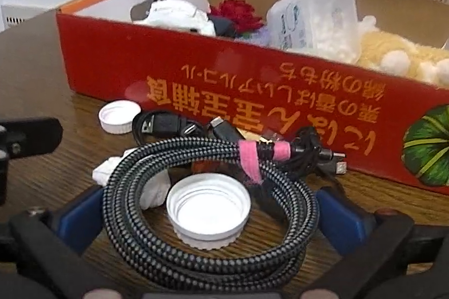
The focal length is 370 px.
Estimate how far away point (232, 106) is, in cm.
23.5
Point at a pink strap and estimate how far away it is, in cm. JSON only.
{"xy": [249, 158], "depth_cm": 16.4}
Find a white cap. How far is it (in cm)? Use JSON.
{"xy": [116, 115], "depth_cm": 26.2}
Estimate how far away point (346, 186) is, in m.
0.209
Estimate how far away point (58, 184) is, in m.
0.212
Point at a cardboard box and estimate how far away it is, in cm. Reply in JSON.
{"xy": [406, 131], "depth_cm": 18.9}
